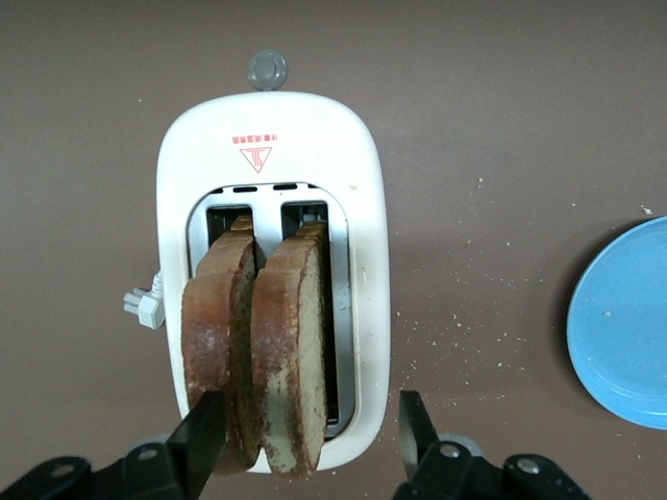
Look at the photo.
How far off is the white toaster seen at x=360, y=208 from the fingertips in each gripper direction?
right 0.9 inches / up 3.2 inches / forward 2.3 inches
